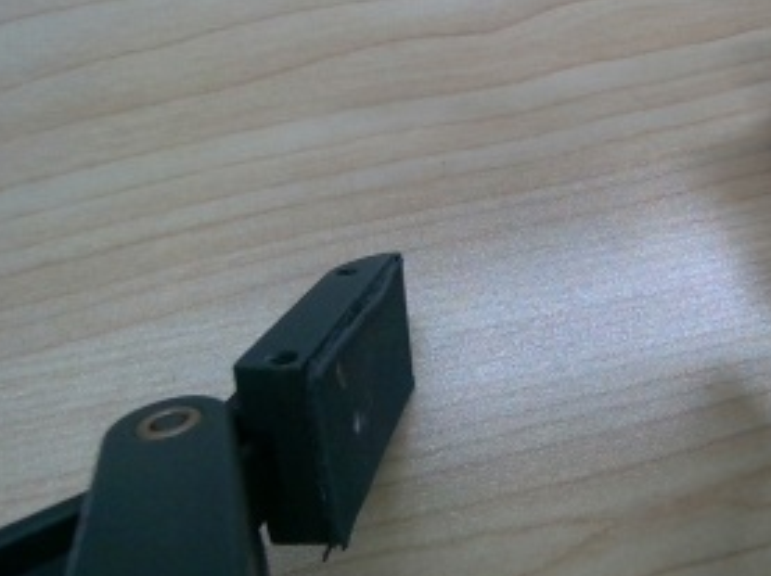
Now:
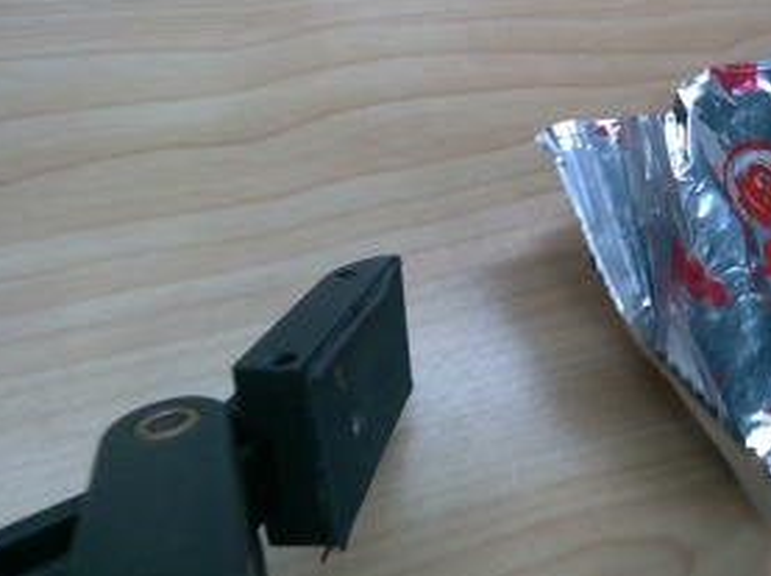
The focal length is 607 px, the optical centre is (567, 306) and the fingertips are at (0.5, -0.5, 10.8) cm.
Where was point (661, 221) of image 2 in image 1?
out of view
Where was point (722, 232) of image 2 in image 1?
out of view
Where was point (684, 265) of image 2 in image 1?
out of view
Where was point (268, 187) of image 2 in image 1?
[507, 73]
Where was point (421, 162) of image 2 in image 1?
[642, 51]
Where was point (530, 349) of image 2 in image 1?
[746, 229]
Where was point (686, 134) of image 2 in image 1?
out of view
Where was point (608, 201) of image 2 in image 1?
out of view
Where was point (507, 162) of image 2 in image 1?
[724, 52]
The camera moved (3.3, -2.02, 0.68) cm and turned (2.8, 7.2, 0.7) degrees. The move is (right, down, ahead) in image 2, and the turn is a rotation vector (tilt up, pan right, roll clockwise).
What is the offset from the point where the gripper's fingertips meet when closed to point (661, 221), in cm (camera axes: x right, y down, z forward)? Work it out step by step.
Same point in image 1: out of view, so can't triangulate
Depth ~ 12.8 cm
Right of the camera = (x - centre x) * depth / focal length = (661 - 567) * 12.8 / 607 = 2.0 cm
Down from the camera = (y - centre y) * depth / focal length = (221 - 306) * 12.8 / 607 = -1.8 cm
From the fingertips = (right, down, depth) - fingertips = (2.0, -1.8, 12.8) - (0.5, -0.5, 10.8) = (1.5, -1.3, 2.0) cm
Would closing now pinch that exact spot? no
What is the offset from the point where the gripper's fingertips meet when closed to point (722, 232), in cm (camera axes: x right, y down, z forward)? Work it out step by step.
Same point in image 1: out of view, so can't triangulate
Depth ~ 14.5 cm
Right of the camera = (x - centre x) * depth / focal length = (722 - 567) * 14.5 / 607 = 3.7 cm
Down from the camera = (y - centre y) * depth / focal length = (232 - 306) * 14.5 / 607 = -1.8 cm
From the fingertips = (right, down, depth) - fingertips = (3.7, -1.8, 14.5) - (0.5, -0.5, 10.8) = (3.2, -1.3, 3.7) cm
Would closing now pinch that exact spot? no
